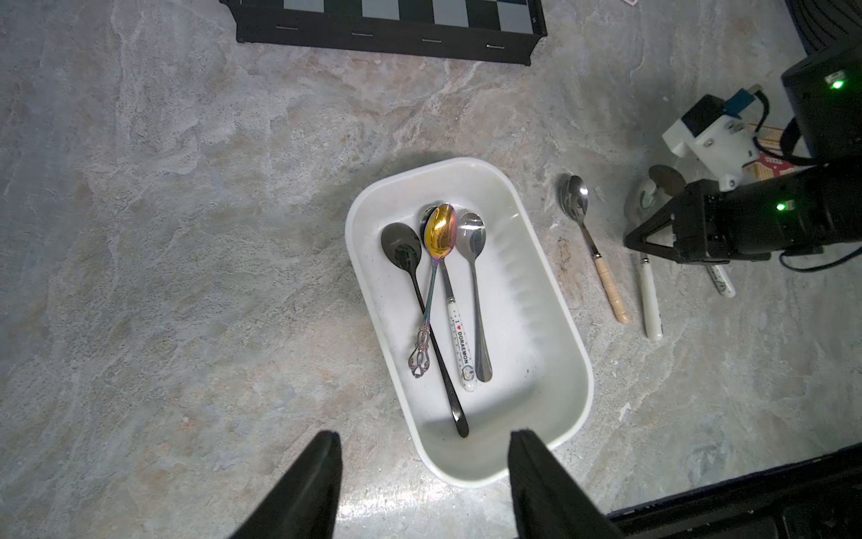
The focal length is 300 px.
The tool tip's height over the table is 21 centimetres.
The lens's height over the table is 31 centimetres.
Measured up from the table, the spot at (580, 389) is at 6 centimetres.
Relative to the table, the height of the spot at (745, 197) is 12 centimetres.
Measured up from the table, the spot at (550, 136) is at 0 centimetres.
